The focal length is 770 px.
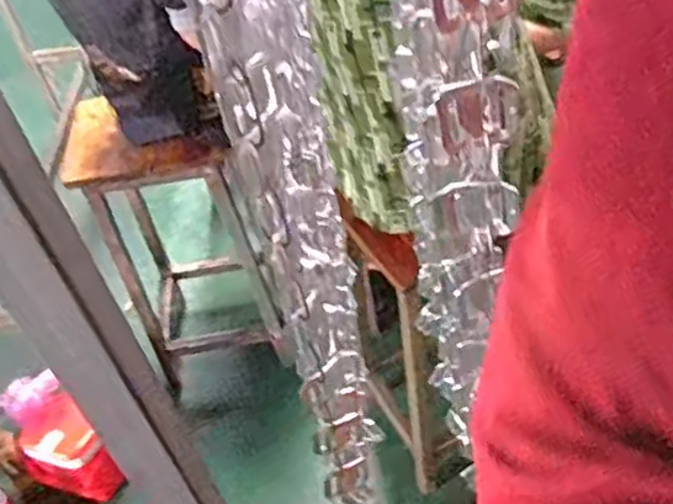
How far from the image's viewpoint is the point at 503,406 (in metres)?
0.236

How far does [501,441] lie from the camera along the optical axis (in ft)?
0.784

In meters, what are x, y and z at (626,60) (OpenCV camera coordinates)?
(0.081, -0.052, 0.213)

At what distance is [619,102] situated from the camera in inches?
8.50

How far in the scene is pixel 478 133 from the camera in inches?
13.23

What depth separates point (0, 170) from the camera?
28.8cm

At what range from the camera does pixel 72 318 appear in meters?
0.333

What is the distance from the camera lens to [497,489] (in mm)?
235

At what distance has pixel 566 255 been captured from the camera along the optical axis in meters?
0.224

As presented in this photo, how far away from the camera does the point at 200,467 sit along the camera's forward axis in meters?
0.437
